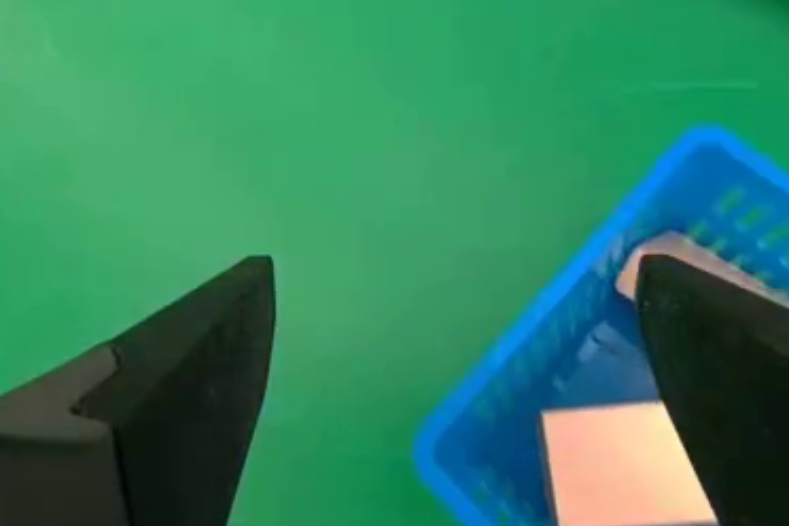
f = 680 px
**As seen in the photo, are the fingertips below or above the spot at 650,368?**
The fingertips appear above the spot at 650,368 in the photo.

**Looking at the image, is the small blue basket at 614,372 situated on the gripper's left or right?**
Right, no doubt.

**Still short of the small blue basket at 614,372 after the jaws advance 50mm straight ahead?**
Yes.

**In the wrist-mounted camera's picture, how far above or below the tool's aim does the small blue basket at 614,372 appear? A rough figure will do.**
Roughly 72mm down.

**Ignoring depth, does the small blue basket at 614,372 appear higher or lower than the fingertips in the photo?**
In the photo, the small blue basket at 614,372 appears lower than the fingertips.

